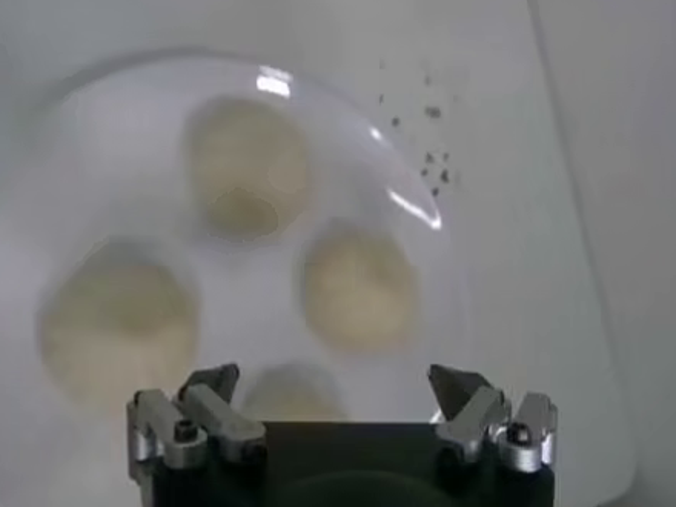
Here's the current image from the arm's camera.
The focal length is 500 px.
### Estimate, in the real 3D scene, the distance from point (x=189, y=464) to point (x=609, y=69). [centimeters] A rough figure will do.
about 48 cm

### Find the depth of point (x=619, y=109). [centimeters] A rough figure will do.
about 45 cm

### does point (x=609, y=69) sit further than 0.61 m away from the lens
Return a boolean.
false

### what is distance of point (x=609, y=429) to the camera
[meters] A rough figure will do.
about 0.44 m

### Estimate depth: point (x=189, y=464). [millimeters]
about 140 mm

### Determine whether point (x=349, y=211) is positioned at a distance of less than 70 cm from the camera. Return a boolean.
true

